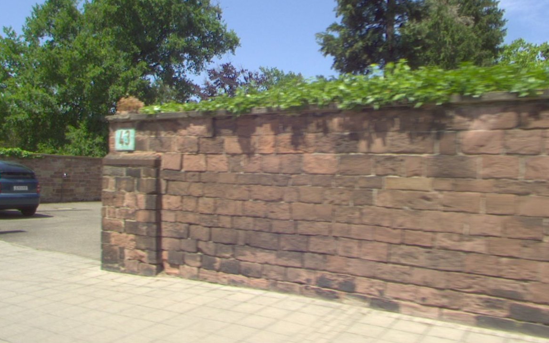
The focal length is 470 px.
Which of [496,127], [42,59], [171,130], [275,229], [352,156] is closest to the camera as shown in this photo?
[496,127]

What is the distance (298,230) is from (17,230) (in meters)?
7.64

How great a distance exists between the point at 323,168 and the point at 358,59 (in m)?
6.01

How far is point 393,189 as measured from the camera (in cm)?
452

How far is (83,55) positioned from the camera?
27.9 m

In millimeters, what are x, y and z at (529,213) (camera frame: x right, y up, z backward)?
(2144, -343, -3940)

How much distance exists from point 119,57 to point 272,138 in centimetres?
3253

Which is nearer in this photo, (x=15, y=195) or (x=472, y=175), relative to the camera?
(x=472, y=175)

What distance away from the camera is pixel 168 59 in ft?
99.6

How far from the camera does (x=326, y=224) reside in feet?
16.0

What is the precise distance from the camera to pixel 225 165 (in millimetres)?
5584

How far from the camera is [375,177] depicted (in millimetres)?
4606

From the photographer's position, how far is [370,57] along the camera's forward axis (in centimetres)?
1063

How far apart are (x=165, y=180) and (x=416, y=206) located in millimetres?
3181

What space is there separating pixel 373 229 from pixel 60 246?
6.19 meters

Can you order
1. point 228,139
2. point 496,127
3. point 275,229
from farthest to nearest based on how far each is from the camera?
point 228,139
point 275,229
point 496,127

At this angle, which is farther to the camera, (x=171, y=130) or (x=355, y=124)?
(x=171, y=130)

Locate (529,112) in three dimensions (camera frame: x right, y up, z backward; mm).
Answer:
(2152, 478, -3925)

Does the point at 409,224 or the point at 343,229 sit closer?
the point at 409,224

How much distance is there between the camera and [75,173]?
19.7m

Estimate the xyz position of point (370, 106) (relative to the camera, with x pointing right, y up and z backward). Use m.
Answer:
(0.95, 0.62, -4.61)

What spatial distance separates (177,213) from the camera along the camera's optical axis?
235 inches

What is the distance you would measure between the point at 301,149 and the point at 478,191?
182 centimetres
